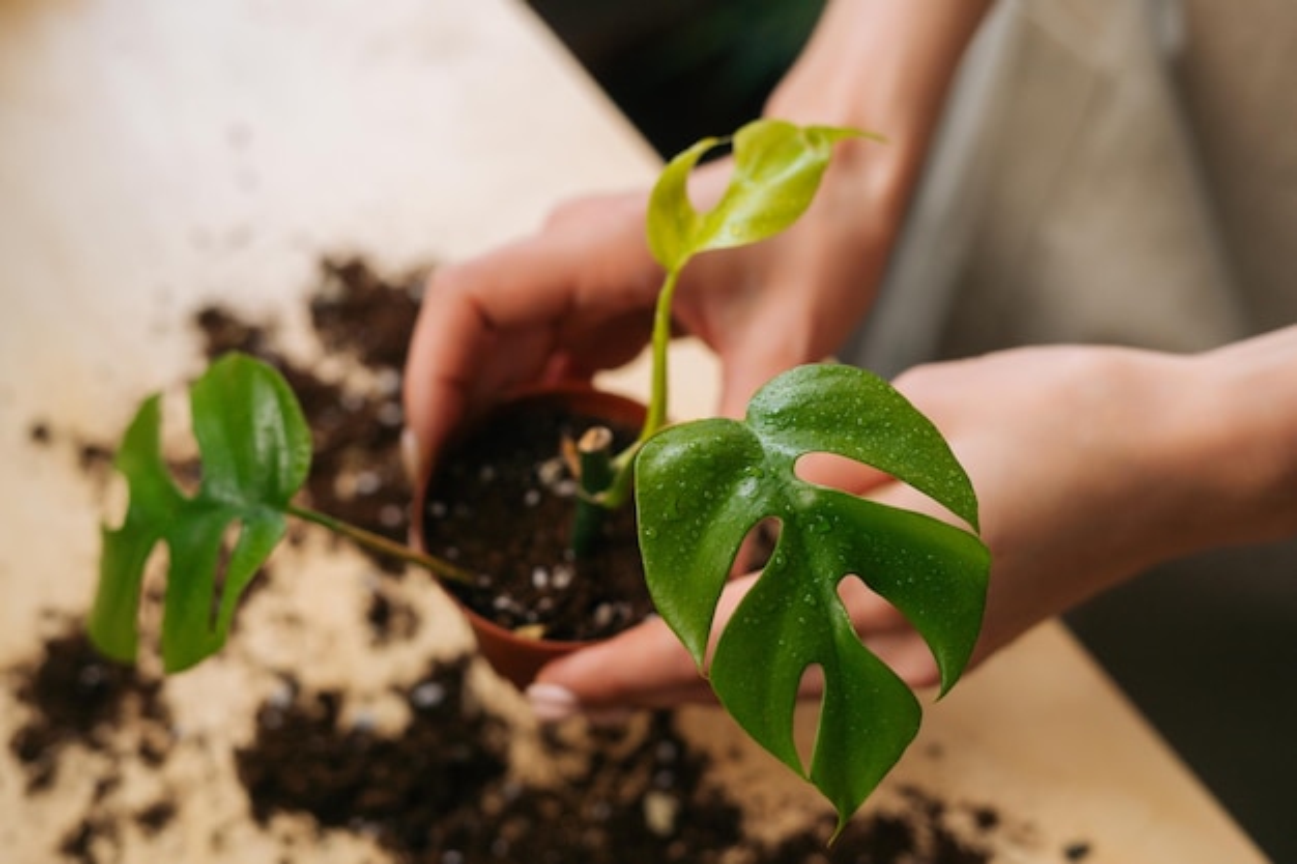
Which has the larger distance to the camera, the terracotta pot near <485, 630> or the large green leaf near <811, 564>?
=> terracotta pot
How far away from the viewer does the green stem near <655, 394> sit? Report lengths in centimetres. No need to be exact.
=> 53
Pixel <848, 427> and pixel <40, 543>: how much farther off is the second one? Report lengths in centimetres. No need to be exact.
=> 28
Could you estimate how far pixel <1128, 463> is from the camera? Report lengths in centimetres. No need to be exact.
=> 57
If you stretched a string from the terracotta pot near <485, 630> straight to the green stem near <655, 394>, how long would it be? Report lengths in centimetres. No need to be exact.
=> 11
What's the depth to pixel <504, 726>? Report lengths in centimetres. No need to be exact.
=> 69
